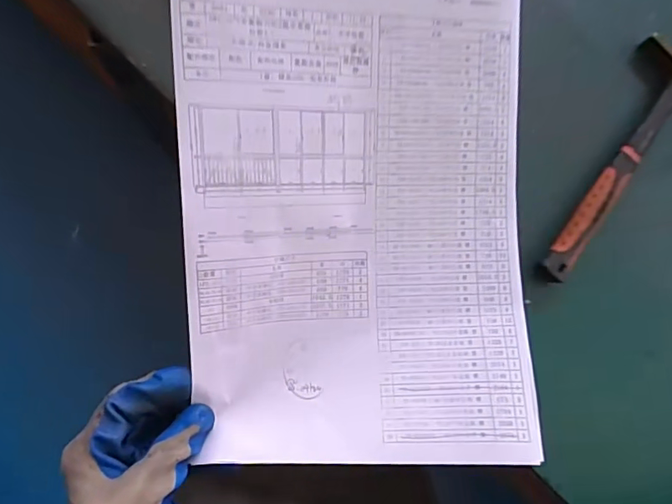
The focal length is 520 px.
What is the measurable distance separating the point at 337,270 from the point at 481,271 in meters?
0.093

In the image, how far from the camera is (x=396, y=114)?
325 mm

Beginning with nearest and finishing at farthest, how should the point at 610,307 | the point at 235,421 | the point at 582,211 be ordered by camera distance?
the point at 235,421 < the point at 582,211 < the point at 610,307

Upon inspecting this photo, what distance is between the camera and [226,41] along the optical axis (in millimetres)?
286

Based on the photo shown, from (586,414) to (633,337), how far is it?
11.6 cm

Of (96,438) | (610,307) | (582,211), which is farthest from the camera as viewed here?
(610,307)

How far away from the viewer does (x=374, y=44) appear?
1.038ft

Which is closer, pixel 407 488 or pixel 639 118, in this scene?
pixel 639 118

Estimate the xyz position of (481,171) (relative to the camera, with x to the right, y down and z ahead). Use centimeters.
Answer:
(9.1, -5.0, 33.9)

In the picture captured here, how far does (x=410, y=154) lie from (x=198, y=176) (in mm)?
132

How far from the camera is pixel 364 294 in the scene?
33.1 cm

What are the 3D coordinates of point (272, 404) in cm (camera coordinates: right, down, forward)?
(-4.0, 9.6, 31.6)

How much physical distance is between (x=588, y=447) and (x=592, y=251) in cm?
24.1

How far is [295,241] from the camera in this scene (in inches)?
12.39

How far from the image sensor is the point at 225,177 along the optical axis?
0.291 m

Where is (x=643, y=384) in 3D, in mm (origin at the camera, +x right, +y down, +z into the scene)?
(339, 149, 587)

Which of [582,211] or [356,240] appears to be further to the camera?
[582,211]

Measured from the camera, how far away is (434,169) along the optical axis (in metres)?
0.335

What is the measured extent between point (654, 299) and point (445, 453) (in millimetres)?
401

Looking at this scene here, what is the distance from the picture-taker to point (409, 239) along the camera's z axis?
335 millimetres

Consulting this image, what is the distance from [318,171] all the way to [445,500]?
1273mm

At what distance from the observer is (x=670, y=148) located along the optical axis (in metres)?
0.569

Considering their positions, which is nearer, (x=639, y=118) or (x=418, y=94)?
(x=418, y=94)
